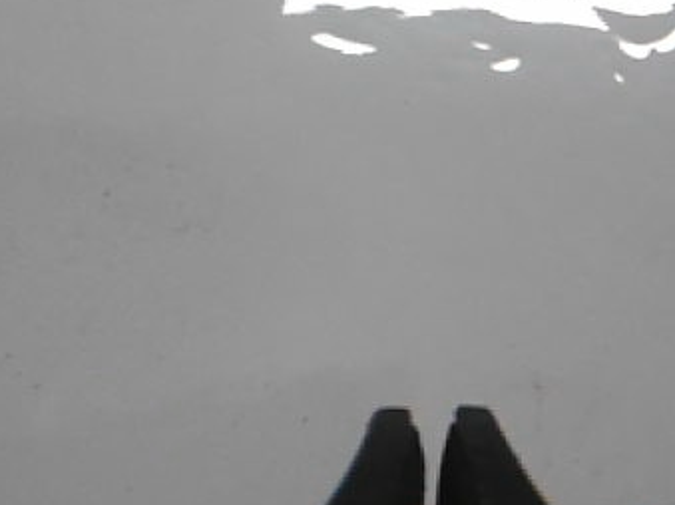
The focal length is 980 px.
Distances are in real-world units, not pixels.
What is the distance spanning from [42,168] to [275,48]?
0.051 metres

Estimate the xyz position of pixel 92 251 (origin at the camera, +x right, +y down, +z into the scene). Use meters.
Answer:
(-0.047, 0.000, 0.195)

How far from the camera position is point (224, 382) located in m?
0.196

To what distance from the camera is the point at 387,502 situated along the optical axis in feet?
0.299

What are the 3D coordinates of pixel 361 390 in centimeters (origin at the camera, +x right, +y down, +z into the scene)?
(0.5, 2.8, 20.0)

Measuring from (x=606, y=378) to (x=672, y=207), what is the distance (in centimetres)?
4.1

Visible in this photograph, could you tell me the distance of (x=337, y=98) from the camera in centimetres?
20.5

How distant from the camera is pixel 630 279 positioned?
0.209 m

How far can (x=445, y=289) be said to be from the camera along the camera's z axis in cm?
20.4

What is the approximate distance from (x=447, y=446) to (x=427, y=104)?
118 millimetres

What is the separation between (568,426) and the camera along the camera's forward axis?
20.4 centimetres

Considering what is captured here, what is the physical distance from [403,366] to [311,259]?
0.029 meters

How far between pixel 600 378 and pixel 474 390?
2.7cm

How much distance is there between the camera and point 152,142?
199 millimetres

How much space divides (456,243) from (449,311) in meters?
0.014

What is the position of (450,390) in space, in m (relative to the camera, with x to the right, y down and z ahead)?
(0.023, 0.028, 0.202)

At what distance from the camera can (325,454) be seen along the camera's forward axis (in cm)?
19.8

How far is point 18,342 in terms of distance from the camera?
0.192 meters
